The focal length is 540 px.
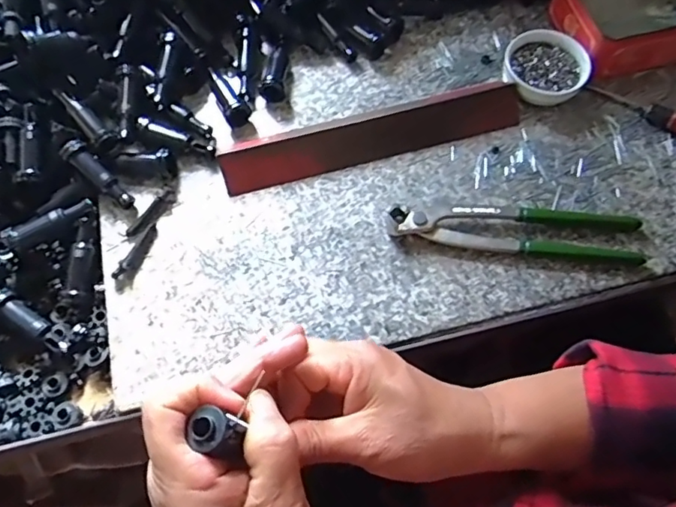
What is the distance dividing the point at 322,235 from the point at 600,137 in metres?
0.263

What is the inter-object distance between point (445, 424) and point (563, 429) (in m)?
0.070

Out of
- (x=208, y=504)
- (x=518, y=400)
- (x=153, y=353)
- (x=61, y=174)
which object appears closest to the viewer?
(x=208, y=504)

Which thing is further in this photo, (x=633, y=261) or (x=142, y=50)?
(x=142, y=50)

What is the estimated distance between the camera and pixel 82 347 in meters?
0.414

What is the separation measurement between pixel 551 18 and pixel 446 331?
34.2 cm

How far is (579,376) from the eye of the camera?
310 mm

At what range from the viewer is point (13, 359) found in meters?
0.416

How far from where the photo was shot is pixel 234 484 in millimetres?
225

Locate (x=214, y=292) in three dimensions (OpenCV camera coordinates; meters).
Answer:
(-0.095, 0.030, 0.417)

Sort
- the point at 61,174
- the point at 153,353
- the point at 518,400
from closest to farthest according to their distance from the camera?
the point at 518,400
the point at 153,353
the point at 61,174

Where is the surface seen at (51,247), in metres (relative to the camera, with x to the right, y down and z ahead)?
(-0.231, -0.005, 0.439)

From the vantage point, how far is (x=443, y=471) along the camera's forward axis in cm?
27.5

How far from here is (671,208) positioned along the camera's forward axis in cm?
44.2

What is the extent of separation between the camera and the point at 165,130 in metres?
0.458

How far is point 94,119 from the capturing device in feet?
1.479

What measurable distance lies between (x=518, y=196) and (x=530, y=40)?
155 mm

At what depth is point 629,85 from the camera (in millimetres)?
494

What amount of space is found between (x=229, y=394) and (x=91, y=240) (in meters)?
0.255

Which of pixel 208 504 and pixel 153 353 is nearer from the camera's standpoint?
pixel 208 504

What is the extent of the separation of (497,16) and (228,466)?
0.491 metres

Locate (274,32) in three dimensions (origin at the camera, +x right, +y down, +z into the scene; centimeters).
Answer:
(-6.0, -21.0, 50.9)
